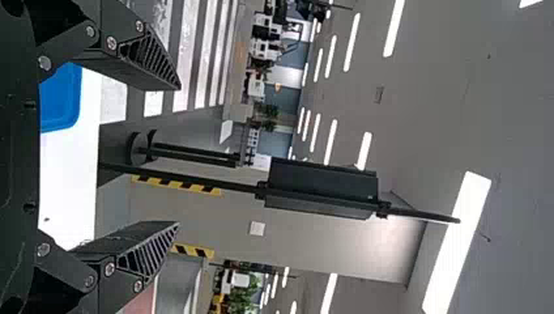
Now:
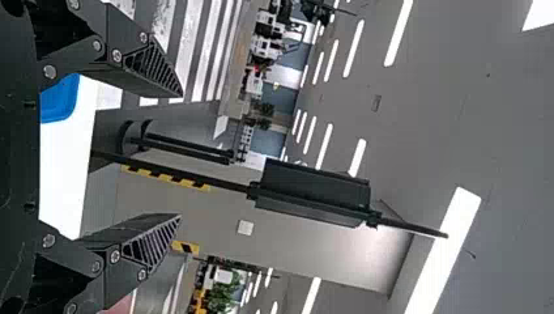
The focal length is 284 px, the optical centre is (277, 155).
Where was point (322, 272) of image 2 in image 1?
[338, 268]
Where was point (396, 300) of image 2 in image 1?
[414, 289]
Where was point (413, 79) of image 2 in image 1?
[413, 67]
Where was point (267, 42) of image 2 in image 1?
[265, 44]
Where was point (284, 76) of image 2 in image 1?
[285, 76]
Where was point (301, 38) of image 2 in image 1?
[298, 37]
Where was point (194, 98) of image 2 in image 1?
[197, 105]
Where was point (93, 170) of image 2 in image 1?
[104, 183]
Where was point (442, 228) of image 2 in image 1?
[454, 213]
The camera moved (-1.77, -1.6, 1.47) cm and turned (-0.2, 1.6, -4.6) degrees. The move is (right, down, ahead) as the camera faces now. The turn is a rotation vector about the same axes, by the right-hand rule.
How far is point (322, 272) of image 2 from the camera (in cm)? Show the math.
Same point in image 1: (338, 268)
Lens distortion: small
Without the rotation = (338, 268) rotated by (0.2, -1.6, 4.6) degrees = (321, 270)
Disparity in y = 270 − 272 = -2 px, too small to triangulate
Depth by eye ≈ 258.5 cm
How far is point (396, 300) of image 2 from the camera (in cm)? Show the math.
Same point in image 1: (414, 289)
Lens distortion: small
Without the rotation = (414, 289) rotated by (0.2, -1.6, 4.6) degrees = (393, 296)
Disparity in y = 296 − 300 = -4 px, too small to triangulate
Depth by eye ≈ 255.6 cm
